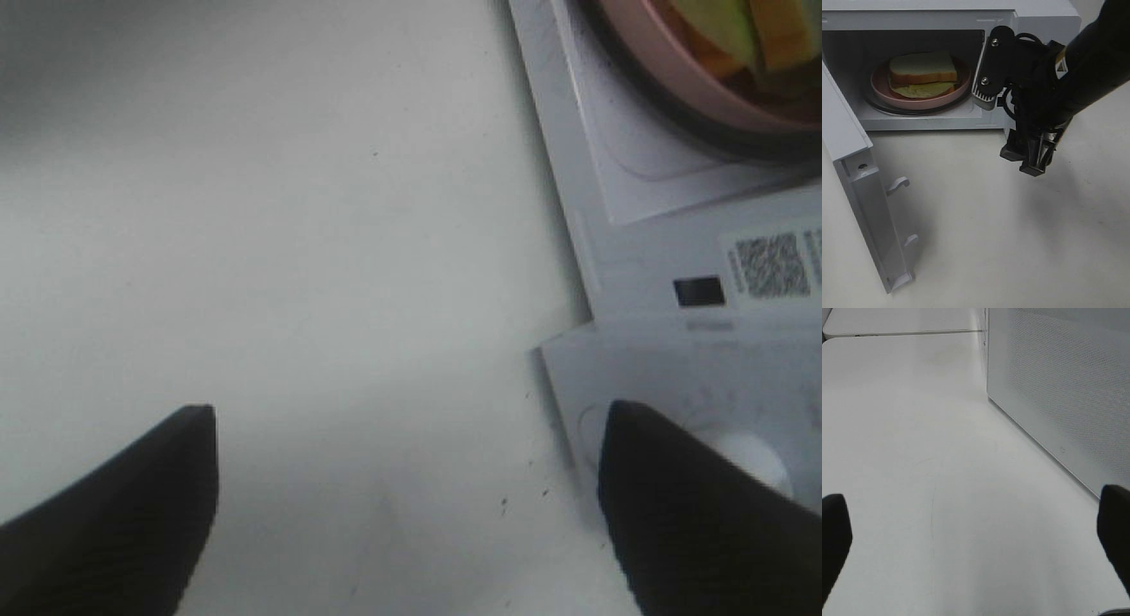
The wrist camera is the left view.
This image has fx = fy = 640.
Is the QR sticker seen at [771, 264] further left than the gripper is? Write 1 for yes and 0 for no.
=> 0
Vertically, in the gripper's view, how far is the QR sticker seen at [771, 264] from the jaws' center line? I need it in centimetres.
=> 1 centimeter up
If the gripper moves 5 centimeters in the direction it points, is it still short of the QR sticker seen at [771, 264], or not? Write 1 for yes and 0 for no.
=> 1
